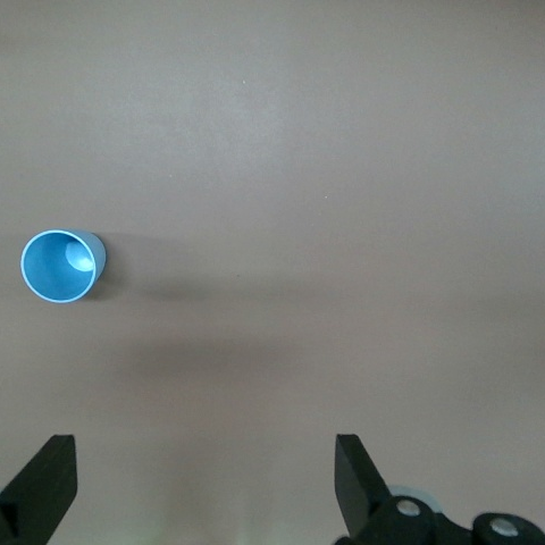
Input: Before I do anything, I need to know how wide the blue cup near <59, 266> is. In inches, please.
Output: About 3.5 inches.
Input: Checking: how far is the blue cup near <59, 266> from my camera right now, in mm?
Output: About 538 millimetres.
